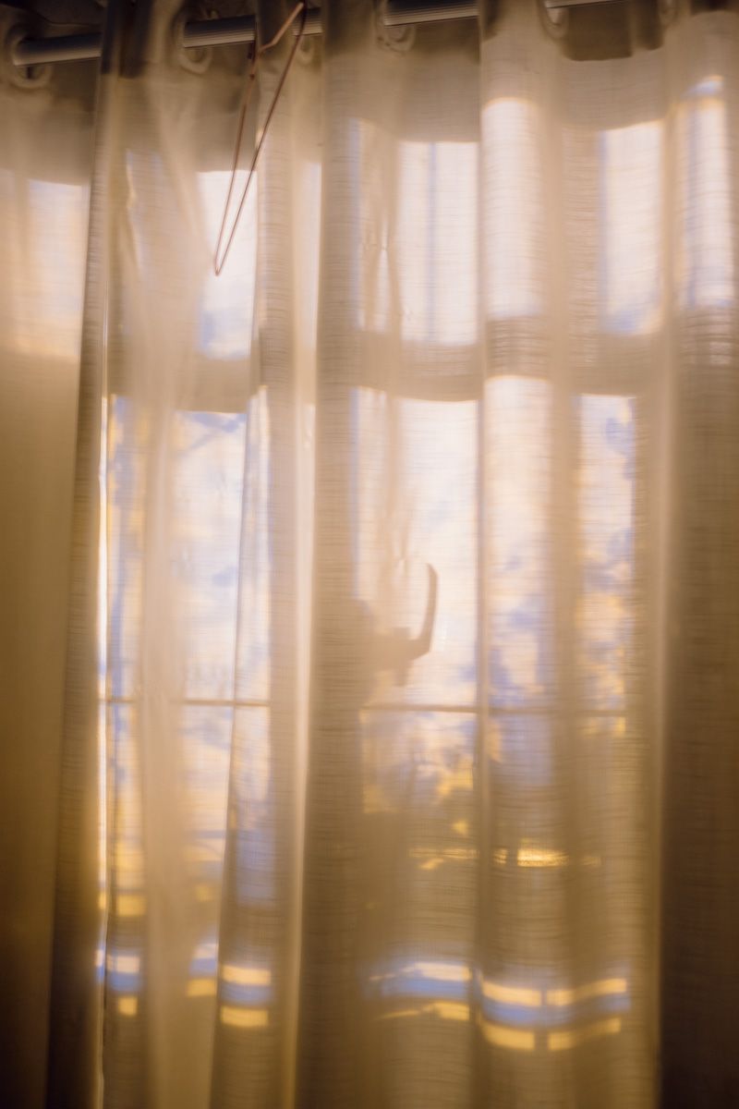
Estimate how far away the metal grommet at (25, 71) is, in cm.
167.0
